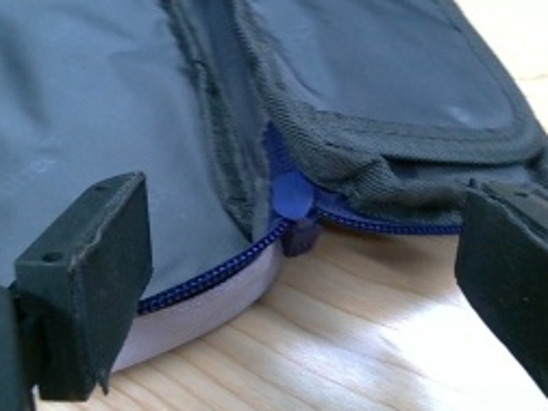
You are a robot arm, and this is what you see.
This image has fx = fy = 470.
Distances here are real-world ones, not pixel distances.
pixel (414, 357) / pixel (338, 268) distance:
3 cm
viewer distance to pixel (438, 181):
10 cm
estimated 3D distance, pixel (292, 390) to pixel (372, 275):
4 cm
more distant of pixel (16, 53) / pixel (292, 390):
pixel (16, 53)
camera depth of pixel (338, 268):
14 cm
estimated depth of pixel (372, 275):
14 cm
